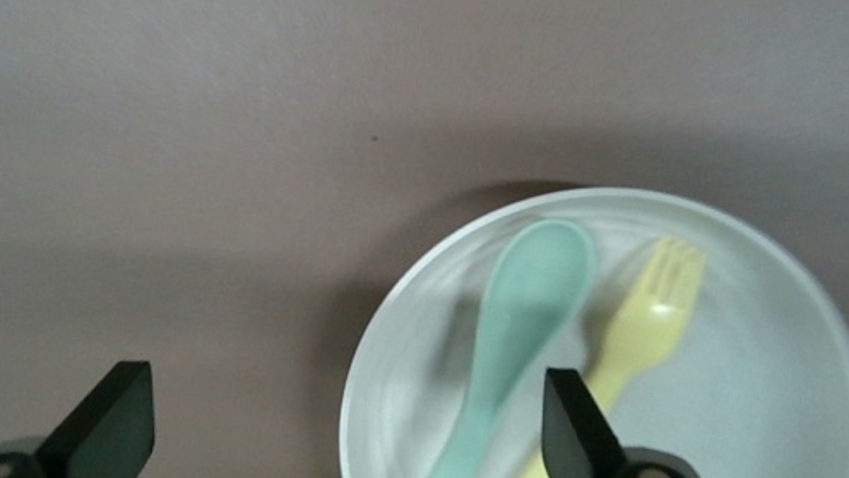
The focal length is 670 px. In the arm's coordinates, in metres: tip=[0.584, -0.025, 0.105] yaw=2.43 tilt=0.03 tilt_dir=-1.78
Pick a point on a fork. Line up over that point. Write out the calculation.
Fork: at (649, 322)
Where the gripper would land: (370, 290)
Offset right in the picture ~ 0.109 m
Offset up in the picture ~ -0.010 m
Picture right, in the arm's axes = (cos(yaw), sin(yaw)) = (cos(2.43), sin(2.43)) = (-0.757, 0.653)
Picture up, in the arm's axes = (-sin(yaw), cos(yaw)) = (-0.653, -0.757)
Move = offset right * picture right + offset up * picture up = 0.109 * (-0.757, 0.653) + (-0.010) * (-0.653, -0.757) = (-0.076, 0.079) m
Goal = tip + move = (0.584, -0.025) + (-0.076, 0.079) = (0.508, 0.054) m
Distance to move = sqrt((-0.076)**2 + 0.079**2) = 0.110 m
Lined up before moving (within 0.02 m)? 0.110 >= 0.02, so no
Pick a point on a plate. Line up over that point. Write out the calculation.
Plate: at (759, 400)
Where the gripper would land: (370, 290)
Offset right in the picture ~ 0.160 m
Offset up in the picture ~ -0.048 m
Picture right, in the arm's axes = (cos(yaw), sin(yaw)) = (cos(2.43), sin(2.43)) = (-0.757, 0.653)
Picture up, in the arm's axes = (-sin(yaw), cos(yaw)) = (-0.653, -0.757)
Move = offset right * picture right + offset up * picture up = 0.160 * (-0.757, 0.653) + (-0.048) * (-0.653, -0.757) = (-0.090, 0.141) m
Goal = tip + move = (0.584, -0.025) + (-0.090, 0.141) = (0.494, 0.116) m
Distance to move = sqrt((-0.090)**2 + 0.141**2) = 0.167 m
Lined up before moving (within 0.02 m)? 0.167 >= 0.02, so no
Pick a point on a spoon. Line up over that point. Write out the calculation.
Spoon: at (543, 274)
Where the gripper would land: (370, 290)
Offset right in the picture ~ 0.069 m
Offset up in the picture ~ 0.009 m
Picture right, in the arm's axes = (cos(yaw), sin(yaw)) = (cos(2.43), sin(2.43)) = (-0.757, 0.653)
Picture up, in the arm's axes = (-sin(yaw), cos(yaw)) = (-0.653, -0.757)
Move = offset right * picture right + offset up * picture up = 0.069 * (-0.757, 0.653) + 0.009 * (-0.653, -0.757) = (-0.058, 0.038) m
Goal = tip + move = (0.584, -0.025) + (-0.058, 0.038) = (0.526, 0.013) m
Distance to move = sqrt((-0.058)**2 + 0.038**2) = 0.069 m
Lined up before moving (within 0.02 m)? 0.069 >= 0.02, so no
